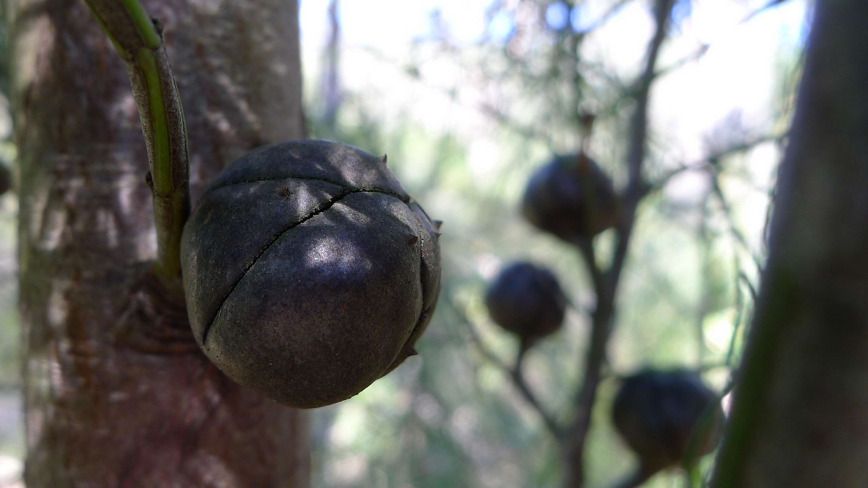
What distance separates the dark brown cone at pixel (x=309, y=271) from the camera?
It's roughly 0.077 metres from the lens.
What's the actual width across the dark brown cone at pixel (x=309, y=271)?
About 0.025 metres across.
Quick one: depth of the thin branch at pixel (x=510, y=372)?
It's 0.176 metres away.
